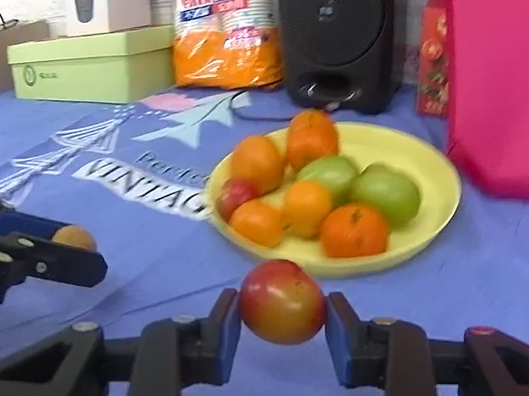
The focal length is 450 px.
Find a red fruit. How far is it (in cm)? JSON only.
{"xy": [281, 308], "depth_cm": 12.8}
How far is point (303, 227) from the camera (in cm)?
28.4
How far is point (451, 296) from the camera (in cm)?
23.8
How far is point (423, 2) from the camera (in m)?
0.51
